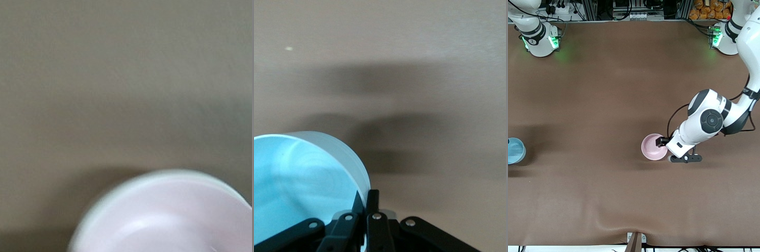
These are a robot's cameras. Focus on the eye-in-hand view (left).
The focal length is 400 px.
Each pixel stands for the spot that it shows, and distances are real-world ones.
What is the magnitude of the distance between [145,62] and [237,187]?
0.10 meters

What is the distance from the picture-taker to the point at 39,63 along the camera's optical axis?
0.23 meters

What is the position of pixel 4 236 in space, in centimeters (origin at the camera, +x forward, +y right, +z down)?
(23.2, -7.4, 6.7)

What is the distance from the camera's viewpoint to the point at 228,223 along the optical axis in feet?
0.76

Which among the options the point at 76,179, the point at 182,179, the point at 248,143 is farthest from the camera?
the point at 248,143

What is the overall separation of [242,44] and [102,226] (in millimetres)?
146

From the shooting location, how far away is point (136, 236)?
22.8 centimetres

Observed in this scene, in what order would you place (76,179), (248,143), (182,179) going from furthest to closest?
(248,143)
(76,179)
(182,179)

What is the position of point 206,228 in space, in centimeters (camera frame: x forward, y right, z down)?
(23.6, 4.9, 6.3)

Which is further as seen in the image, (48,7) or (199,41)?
(199,41)

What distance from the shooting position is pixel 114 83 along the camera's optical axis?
9.62 inches

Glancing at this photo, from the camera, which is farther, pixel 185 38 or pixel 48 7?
pixel 185 38

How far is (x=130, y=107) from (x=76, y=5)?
66 millimetres

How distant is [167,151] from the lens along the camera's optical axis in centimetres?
25.5

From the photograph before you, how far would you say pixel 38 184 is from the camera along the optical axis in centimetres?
23.6

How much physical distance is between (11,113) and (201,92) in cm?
11.8

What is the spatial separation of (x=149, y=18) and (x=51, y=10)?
5.8 cm

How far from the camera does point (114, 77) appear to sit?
0.24 metres

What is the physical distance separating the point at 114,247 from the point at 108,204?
0.104 feet

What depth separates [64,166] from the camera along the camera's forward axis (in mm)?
239

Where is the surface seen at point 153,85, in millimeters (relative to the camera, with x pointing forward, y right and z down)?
(250, 17, -24)

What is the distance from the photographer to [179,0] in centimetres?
25.1

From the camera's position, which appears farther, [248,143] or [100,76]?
[248,143]
